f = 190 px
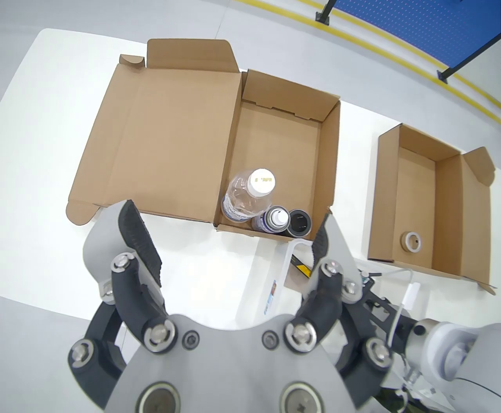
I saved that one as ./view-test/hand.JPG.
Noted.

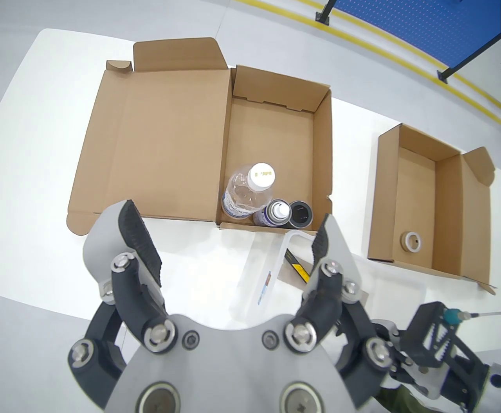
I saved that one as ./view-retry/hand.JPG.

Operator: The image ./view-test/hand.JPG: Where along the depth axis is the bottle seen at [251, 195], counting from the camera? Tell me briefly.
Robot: Somewhere near 0.228 metres.
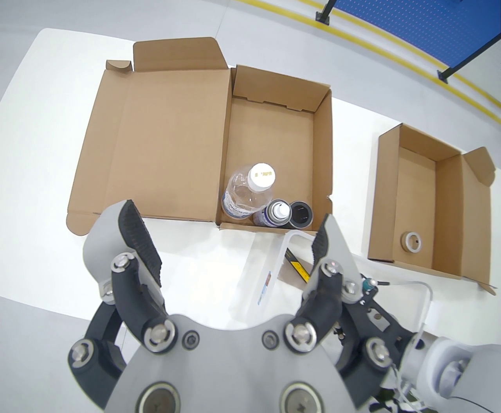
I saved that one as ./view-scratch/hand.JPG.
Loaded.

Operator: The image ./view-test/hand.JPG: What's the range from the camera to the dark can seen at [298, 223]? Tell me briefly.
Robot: 0.337 metres.
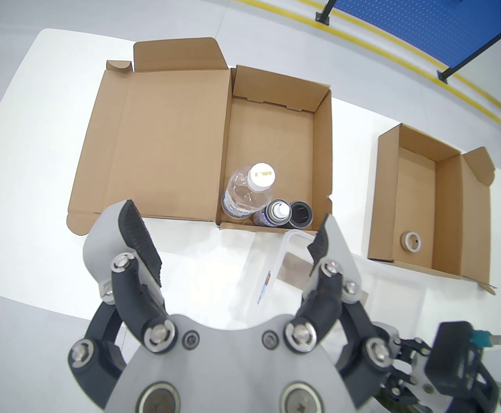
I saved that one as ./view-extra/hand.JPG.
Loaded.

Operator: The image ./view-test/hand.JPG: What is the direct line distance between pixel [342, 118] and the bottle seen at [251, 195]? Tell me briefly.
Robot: Looks like 0.408 metres.
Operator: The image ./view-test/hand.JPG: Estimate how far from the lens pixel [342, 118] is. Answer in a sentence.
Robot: Pixel [342, 118] sits about 0.467 metres away.
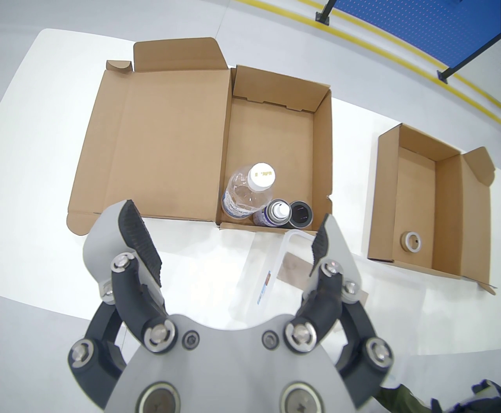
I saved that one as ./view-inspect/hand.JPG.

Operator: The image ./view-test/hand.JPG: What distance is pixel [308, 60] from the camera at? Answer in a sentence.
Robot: It's about 1.500 metres away.
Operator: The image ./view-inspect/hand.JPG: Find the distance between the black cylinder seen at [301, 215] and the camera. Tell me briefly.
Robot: Approximately 0.341 metres.
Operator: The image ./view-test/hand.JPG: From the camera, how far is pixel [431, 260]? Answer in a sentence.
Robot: It's about 0.447 metres away.
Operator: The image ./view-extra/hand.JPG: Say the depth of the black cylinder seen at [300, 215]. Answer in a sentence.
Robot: Its depth is about 0.341 metres.
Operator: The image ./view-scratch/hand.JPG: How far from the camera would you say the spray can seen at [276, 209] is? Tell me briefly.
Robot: Somewhere near 0.293 metres.
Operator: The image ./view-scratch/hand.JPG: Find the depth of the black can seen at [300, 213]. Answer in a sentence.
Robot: The black can seen at [300, 213] sits about 0.341 metres away.
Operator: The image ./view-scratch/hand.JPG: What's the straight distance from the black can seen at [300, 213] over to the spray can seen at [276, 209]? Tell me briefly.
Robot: About 0.073 metres apart.
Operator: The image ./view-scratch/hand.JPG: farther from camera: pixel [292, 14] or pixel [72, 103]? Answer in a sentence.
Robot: My answer is pixel [292, 14].
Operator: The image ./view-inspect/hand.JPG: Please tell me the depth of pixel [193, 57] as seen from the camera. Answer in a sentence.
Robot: Its depth is about 0.364 metres.
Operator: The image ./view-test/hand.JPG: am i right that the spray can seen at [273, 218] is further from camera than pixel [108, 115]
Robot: Nope
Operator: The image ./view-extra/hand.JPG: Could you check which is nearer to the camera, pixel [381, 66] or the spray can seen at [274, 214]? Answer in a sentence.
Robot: The spray can seen at [274, 214] is closest.
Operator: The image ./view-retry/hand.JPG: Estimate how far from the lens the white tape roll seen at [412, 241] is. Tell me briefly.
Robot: Maybe 0.444 metres.
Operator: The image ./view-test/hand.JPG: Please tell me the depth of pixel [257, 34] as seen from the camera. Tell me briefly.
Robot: 1.461 metres.
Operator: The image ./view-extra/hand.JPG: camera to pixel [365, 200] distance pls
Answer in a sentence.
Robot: The depth is 0.443 metres.
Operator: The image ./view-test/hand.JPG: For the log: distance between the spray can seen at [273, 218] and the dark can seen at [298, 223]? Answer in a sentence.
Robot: My estimate is 0.068 metres.
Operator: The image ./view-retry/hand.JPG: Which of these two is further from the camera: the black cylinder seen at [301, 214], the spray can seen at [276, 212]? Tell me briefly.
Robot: Looks like the black cylinder.
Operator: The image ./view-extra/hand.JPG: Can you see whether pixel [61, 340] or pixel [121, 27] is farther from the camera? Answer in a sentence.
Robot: It's pixel [121, 27].
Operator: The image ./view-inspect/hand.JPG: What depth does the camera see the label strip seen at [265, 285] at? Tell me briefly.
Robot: Around 0.370 metres.
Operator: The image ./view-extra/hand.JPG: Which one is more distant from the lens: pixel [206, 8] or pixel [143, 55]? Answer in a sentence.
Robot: Pixel [206, 8] is more distant.
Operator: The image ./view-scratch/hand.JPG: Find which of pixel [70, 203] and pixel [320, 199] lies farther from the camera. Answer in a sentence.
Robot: Pixel [320, 199] is deeper.
